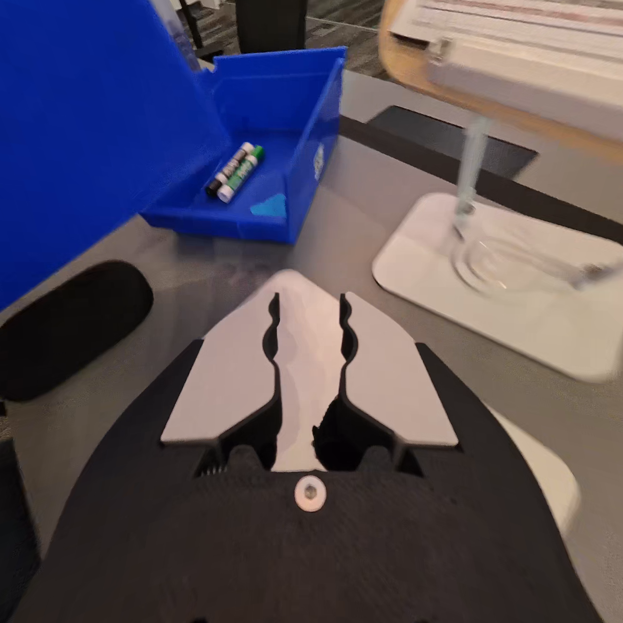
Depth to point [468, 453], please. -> around 61 millimeters
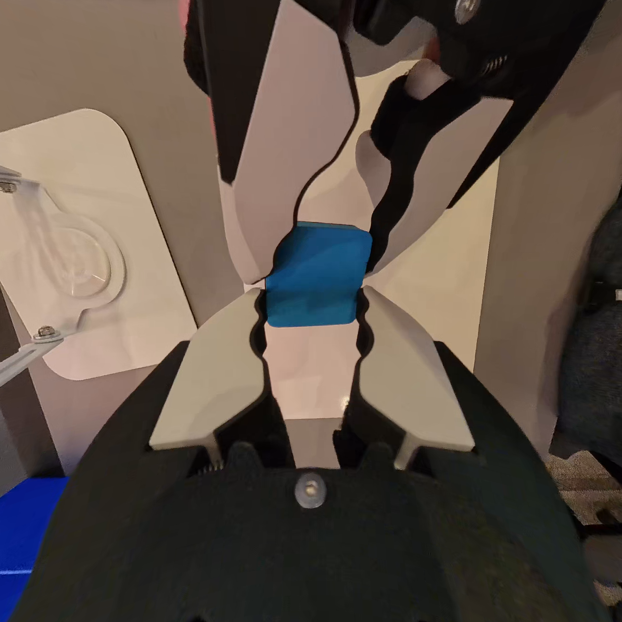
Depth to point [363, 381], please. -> around 76 millimeters
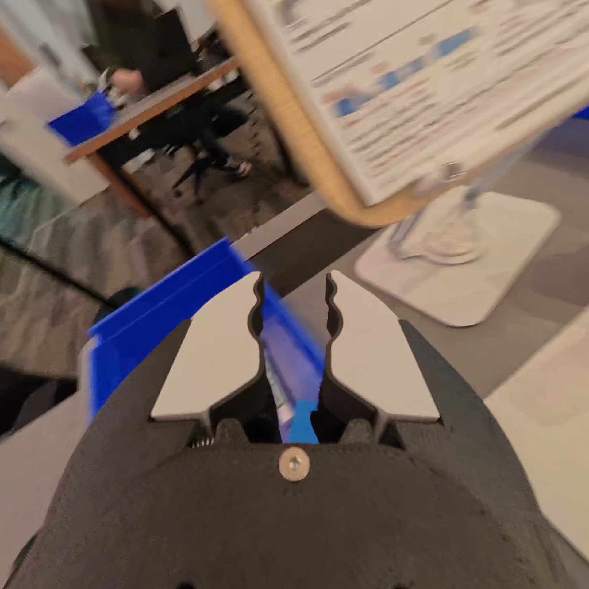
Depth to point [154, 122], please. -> around 1165 millimeters
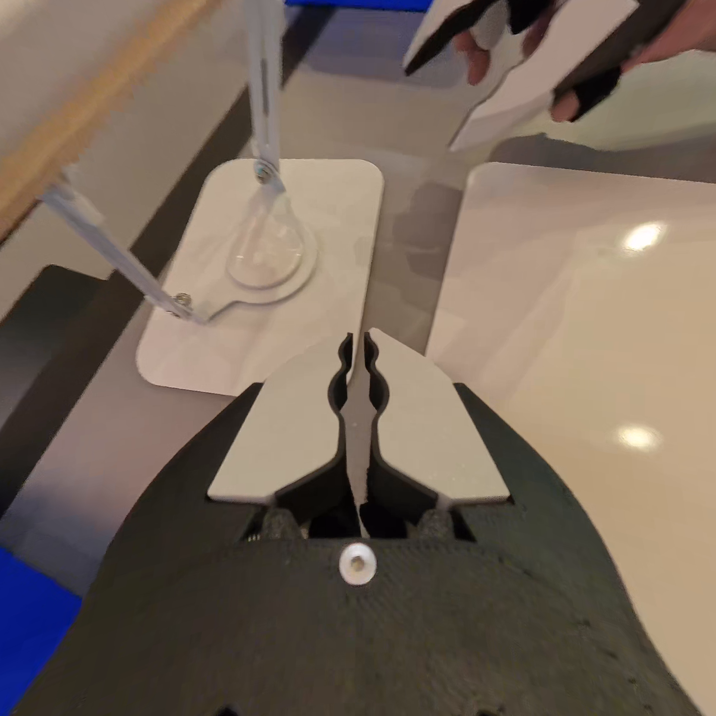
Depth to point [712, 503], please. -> around 159 millimeters
